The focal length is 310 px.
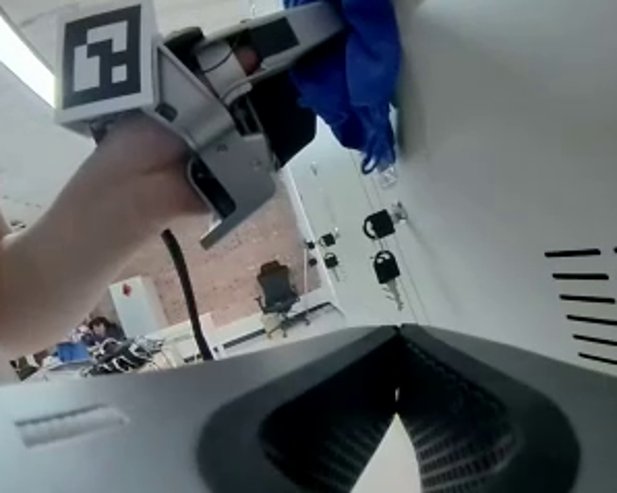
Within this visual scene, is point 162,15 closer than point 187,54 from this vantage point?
No

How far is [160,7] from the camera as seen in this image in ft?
5.428

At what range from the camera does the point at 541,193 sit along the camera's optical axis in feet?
0.336

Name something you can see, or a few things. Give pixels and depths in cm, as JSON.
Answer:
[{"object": "cloth", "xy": [355, 42], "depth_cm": 16.5}, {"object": "door", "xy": [564, 65], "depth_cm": 6.8}]

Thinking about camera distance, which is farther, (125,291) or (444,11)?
(125,291)

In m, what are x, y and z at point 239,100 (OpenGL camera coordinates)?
(-0.048, 0.091, -0.192)

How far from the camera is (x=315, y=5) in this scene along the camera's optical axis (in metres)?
0.159

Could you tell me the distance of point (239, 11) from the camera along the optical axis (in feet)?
6.406

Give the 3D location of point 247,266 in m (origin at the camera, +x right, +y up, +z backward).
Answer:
(-0.945, -0.311, -5.068)

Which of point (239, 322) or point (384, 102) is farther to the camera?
point (239, 322)

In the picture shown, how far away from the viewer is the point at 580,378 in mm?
61

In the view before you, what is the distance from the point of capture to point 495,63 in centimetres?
9.6

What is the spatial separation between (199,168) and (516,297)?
7.88 inches

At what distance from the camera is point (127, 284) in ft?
15.301

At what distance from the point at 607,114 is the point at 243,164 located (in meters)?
0.188

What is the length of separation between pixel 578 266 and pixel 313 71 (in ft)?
0.634

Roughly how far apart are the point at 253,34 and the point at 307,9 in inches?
1.46

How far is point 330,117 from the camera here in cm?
20.6
